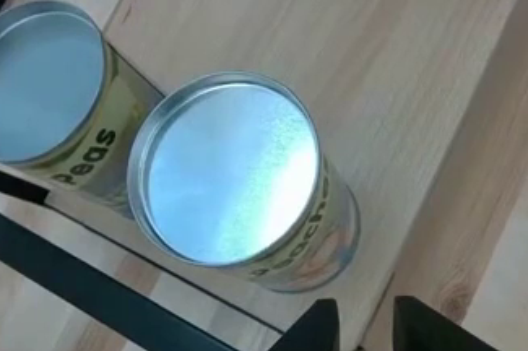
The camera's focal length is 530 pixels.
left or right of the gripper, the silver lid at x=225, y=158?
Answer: Left.
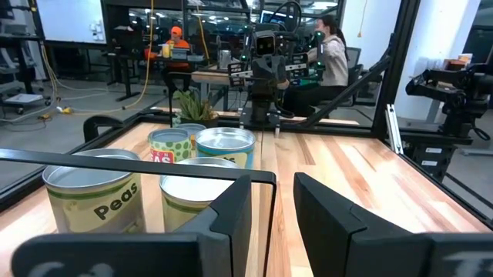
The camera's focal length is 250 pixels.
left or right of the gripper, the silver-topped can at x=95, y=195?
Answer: Left.
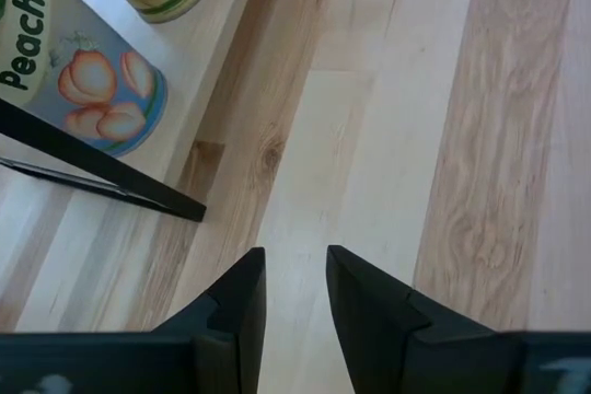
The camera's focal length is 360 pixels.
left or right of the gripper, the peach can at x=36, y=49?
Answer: Left.
